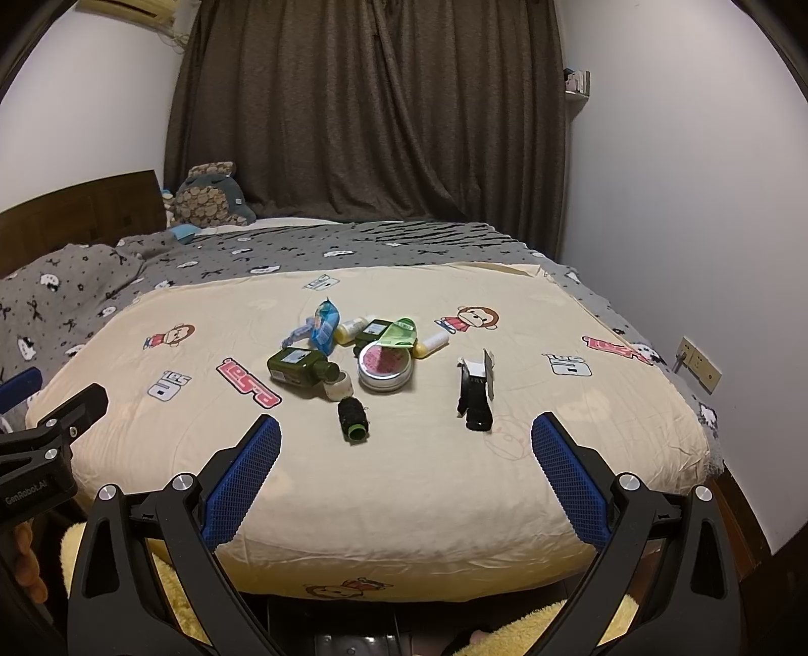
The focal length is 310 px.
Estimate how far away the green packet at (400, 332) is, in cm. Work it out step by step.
Actual size ≈ 4.3 cm
Edge pixels: (384, 331), (416, 334)
Size in pixels = sqrt((416 - 384)^2 + (334 - 331)^2) = 32 px
Depth = focal length * actual size / size in pixels = 310 * 4.3 / 32 = 41.7 cm
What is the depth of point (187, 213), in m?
1.427
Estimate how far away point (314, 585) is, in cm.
26.4
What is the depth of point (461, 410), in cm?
33.7
